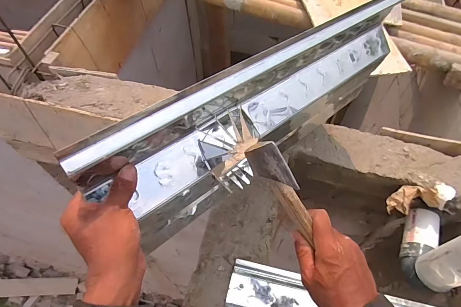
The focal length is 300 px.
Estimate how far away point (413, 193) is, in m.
0.699
